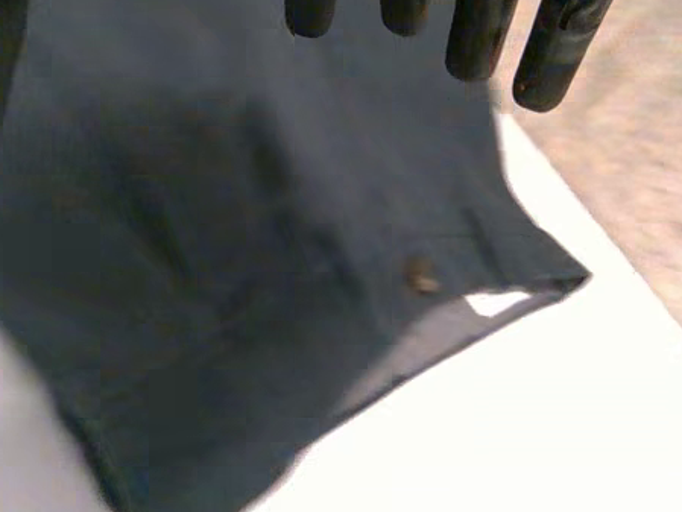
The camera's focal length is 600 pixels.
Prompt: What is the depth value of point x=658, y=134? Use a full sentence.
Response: From the lens, point x=658, y=134 is about 63 centimetres away.

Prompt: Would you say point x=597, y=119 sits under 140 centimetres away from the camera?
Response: yes

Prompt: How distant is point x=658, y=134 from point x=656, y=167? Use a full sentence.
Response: Measured in 3D, the distance from point x=656, y=167 to point x=658, y=134 is 3 centimetres.

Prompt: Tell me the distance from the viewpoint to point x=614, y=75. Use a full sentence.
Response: Point x=614, y=75 sits 64 centimetres from the camera.

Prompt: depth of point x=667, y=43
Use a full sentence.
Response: Point x=667, y=43 lies at roughly 61 centimetres from the camera.

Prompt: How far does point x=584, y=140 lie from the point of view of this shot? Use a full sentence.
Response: The photo places point x=584, y=140 at a depth of 67 centimetres.

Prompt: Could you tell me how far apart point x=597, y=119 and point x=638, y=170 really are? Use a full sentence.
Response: The 3D distance between point x=597, y=119 and point x=638, y=170 comes to 7 centimetres.

